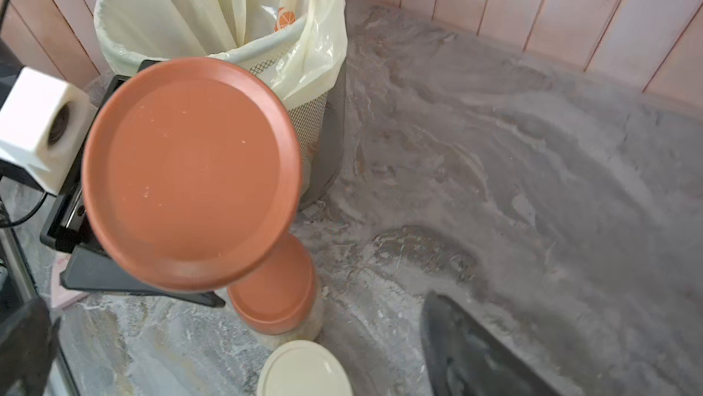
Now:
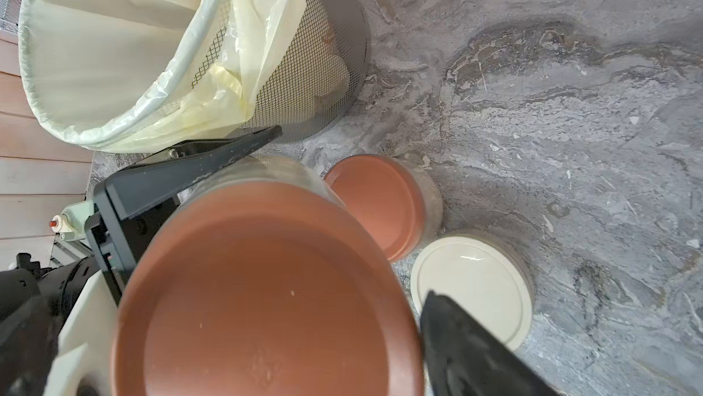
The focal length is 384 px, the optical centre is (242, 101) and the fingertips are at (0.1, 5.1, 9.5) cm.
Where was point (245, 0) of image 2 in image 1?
[302, 52]
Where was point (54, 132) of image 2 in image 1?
[103, 38]
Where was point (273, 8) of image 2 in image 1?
[314, 70]
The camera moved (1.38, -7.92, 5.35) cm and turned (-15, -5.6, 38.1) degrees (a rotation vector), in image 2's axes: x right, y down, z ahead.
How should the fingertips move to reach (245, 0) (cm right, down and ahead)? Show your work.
Same point in image 1: (302, 52)
Lens distortion: small
Without the rotation = (302, 52) rotated by (15, 5.6, -38.1) degrees = (263, -93)
Disparity in y = -93 - 0 = -93 px
Pixels from centre = -93 - 101 = -194 px
Depth = (focal length * move down - pixels from centre * move ahead) / disparity = (384 * (-7.92) - (-194) * 5.35) / (-93) = (-3041.28 - (-1037.9)) / (-93) = -2003.38 / (-93) = 21.5 cm
Right of the camera ~ 0.2 cm
Down from the camera ~ -5.3 cm
From the fingertips = (right, down, depth) - fingertips = (0.2, -5.3, 21.5) - (0.1, 5.1, 9.5) = (0.1, -10.4, 12.0) cm
Is that point where the fingertips would close? no
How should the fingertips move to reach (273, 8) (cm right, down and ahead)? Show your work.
Same point in image 1: (314, 70)
Lens distortion: small
Without the rotation = (314, 70) rotated by (15, 5.6, -38.1) degrees = (285, -86)
Disparity in y = -86 - 8 = -94 px
Pixels from centre = -86 - 101 = -187 px
Depth = (focal length * move down - pixels from centre * move ahead) / disparity = (384 * (-7.92) - (-187) * 5.35) / (-94) = (-3041.28 - (-1000.45)) / (-94) = -2040.83 / (-94) = 21.7 cm
Right of the camera ~ 1.8 cm
Down from the camera ~ -4.9 cm
From the fingertips = (right, down, depth) - fingertips = (1.8, -4.9, 21.7) - (0.1, 5.1, 9.5) = (1.7, -10.0, 12.2) cm
Is that point where the fingertips would close? no
